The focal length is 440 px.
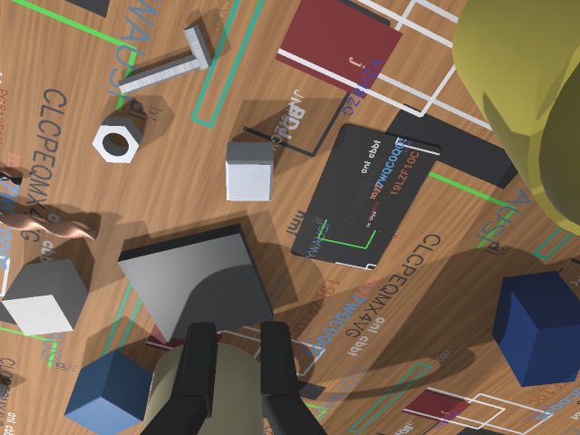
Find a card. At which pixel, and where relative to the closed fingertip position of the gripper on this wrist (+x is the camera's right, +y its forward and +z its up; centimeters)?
(362,197), offset (5.7, 9.3, 5.1)

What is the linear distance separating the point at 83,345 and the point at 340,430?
22.6cm

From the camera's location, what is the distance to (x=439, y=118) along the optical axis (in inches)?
8.71

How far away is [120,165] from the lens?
0.222m

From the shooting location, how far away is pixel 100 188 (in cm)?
22.9

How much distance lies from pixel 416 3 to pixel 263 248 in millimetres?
147

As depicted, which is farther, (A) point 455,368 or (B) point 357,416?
(B) point 357,416

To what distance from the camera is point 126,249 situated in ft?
0.833

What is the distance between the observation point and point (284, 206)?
24.4 centimetres

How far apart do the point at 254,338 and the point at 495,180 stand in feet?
0.593

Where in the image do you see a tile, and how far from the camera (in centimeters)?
(198, 282), 26.0 centimeters

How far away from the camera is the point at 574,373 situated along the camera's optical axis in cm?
28.1

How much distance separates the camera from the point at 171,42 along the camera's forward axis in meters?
0.189

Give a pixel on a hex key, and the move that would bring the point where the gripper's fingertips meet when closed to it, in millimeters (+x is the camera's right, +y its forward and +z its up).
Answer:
[173,67], offset (-33, 39, 106)

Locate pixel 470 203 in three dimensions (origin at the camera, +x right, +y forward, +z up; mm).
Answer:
(99, 253, 8)

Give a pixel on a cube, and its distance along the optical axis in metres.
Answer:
(46, 297), 0.232 metres

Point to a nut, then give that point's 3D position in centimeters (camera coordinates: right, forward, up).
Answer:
(112, 149), at (-8.7, 21.1, 3.4)

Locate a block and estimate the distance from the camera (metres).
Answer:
(249,171), 0.205 metres

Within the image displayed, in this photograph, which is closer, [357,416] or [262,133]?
[262,133]

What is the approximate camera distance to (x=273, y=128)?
217 mm

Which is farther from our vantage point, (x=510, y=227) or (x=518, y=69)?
(x=510, y=227)

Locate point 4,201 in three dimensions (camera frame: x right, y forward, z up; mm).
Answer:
(-155, 229, 9)

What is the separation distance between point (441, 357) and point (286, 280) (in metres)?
0.140
